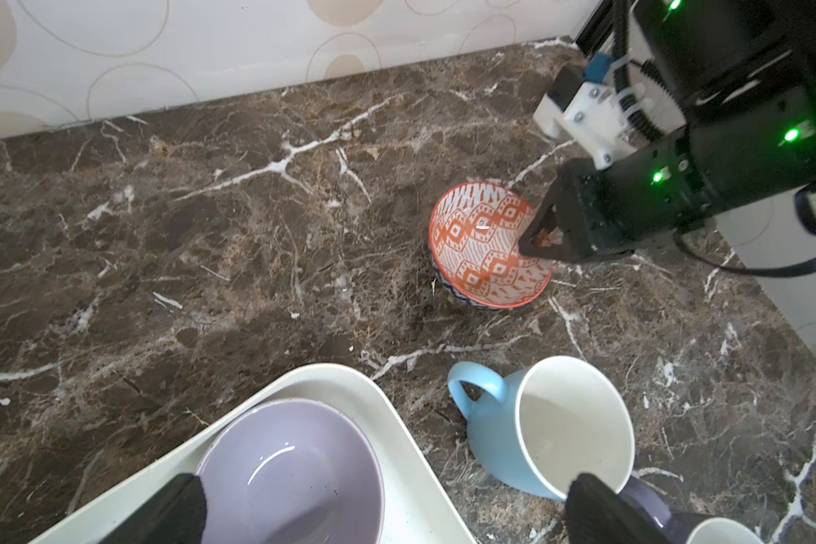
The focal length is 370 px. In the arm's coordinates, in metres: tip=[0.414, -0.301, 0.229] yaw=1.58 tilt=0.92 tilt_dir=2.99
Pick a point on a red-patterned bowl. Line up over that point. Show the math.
Red-patterned bowl: at (482, 216)
Where the gripper would land: (327, 483)
Offset right in the picture ≈ 0.138 m
Offset up in the picture ≈ 0.219 m
Picture right, in the arm's axes = (cos(yaw), sin(yaw)) = (cos(1.58), sin(1.58)) = (-0.009, 1.000)
Picture up, in the arm's axes = (-sin(yaw), cos(yaw)) = (-1.000, -0.009)
Move = offset right × picture right + offset up × picture up = 0.138 × (-0.009, 1.000) + 0.219 × (-1.000, -0.009) = (-0.220, 0.136) m
Target = tip + move = (0.414, -0.301) + (-0.220, 0.136) = (0.194, -0.165) m
Length of the move = √((-0.220)² + 0.136²) = 0.259 m
Lined up to begin with (within 0.02 m)? 0.259 ≥ 0.02, so no
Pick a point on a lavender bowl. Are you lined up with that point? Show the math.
Lavender bowl: at (288, 468)
Where the gripper would land: (327, 483)
Offset right in the picture ≈ -0.027 m
Offset up in the picture ≈ 0.009 m
Picture right, in the arm's axes = (cos(yaw), sin(yaw)) = (cos(1.58), sin(1.58)) = (-0.009, 1.000)
Picture up, in the arm's axes = (-sin(yaw), cos(yaw)) = (-1.000, -0.009)
Move = offset right × picture right + offset up × picture up = -0.027 × (-0.009, 1.000) + 0.009 × (-1.000, -0.009) = (-0.009, -0.027) m
Target = tip + move = (0.414, -0.301) + (-0.009, -0.027) = (0.405, -0.328) m
Length of the move = √((-0.009)² + (-0.027)²) = 0.028 m
Lined up (within 0.02 m)? 0.028 ≥ 0.02, so no
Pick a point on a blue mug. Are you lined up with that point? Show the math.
Blue mug: at (548, 420)
Where the gripper would land: (327, 483)
Offset right in the picture ≈ 0.176 m
Offset up in the picture ≈ 0.041 m
Picture right, in the arm's axes = (cos(yaw), sin(yaw)) = (cos(1.58), sin(1.58)) = (-0.009, 1.000)
Picture up, in the arm's axes = (-sin(yaw), cos(yaw)) = (-1.000, -0.009)
Move = offset right × picture right + offset up × picture up = 0.176 × (-0.009, 1.000) + 0.041 × (-1.000, -0.009) = (-0.043, 0.176) m
Target = tip + move = (0.414, -0.301) + (-0.043, 0.176) = (0.371, -0.125) m
Length of the move = √((-0.043)² + 0.176²) = 0.181 m
Lined up (within 0.02 m)? 0.181 ≥ 0.02, so no
